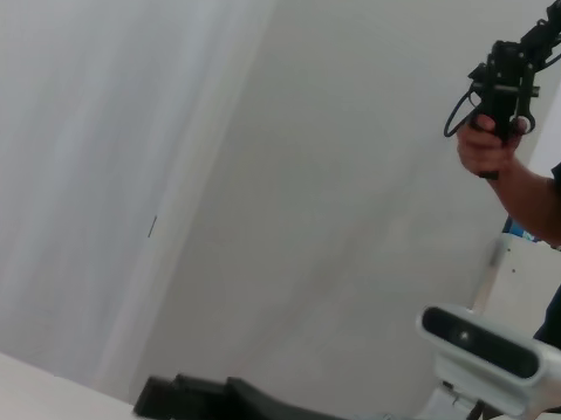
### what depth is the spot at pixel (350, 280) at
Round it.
161 centimeters

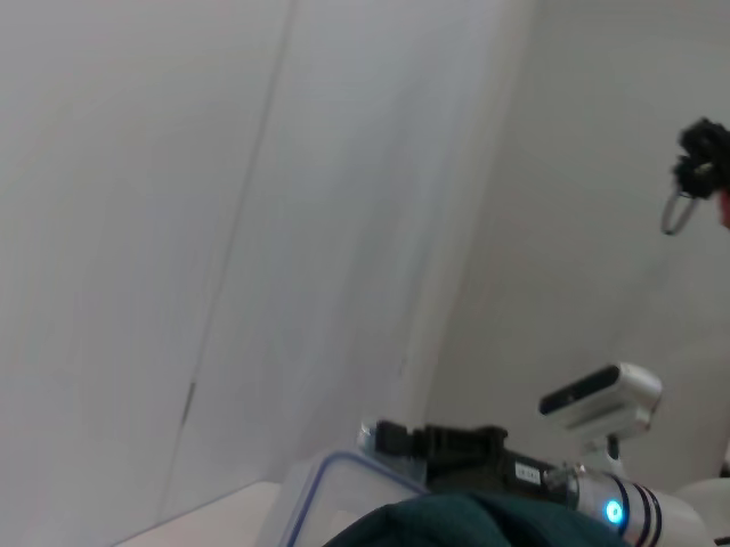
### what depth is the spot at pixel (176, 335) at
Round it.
62 centimeters

